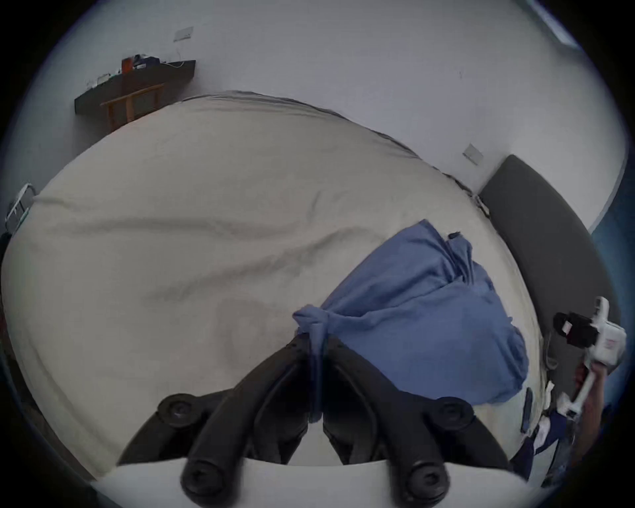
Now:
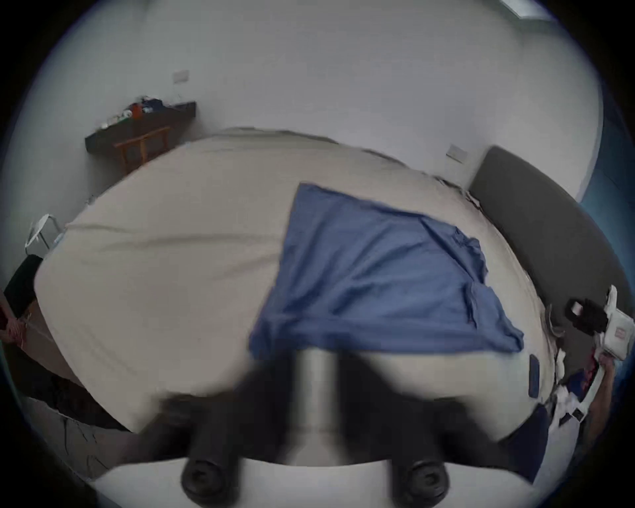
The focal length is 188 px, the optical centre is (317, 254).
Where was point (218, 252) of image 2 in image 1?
[175, 246]
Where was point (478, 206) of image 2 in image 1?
[488, 214]
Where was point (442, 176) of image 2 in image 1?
[454, 174]
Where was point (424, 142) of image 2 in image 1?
[442, 135]
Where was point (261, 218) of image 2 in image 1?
[244, 197]
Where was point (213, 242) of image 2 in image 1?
[171, 230]
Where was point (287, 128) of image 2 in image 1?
[294, 97]
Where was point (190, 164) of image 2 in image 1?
[173, 123]
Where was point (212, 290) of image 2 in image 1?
[160, 311]
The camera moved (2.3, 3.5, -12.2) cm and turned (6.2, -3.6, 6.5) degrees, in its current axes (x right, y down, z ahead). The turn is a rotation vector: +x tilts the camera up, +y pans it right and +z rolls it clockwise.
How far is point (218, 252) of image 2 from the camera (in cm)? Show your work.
Match in image 1: (175, 246)
Lens distortion: too large to triangulate
Estimated depth ≈ 31.9 cm
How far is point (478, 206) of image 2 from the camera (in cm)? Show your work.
Match in image 1: (488, 214)
Lens distortion: too large to triangulate
Estimated depth ≈ 99.3 cm
